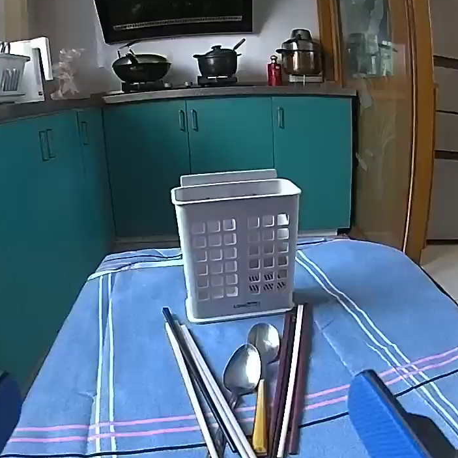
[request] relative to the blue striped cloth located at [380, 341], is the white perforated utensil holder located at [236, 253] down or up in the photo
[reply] Up.
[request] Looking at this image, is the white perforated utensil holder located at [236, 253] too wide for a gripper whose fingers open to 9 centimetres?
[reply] Yes.
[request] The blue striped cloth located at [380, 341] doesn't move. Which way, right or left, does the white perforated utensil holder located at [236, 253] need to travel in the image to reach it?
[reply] Right.
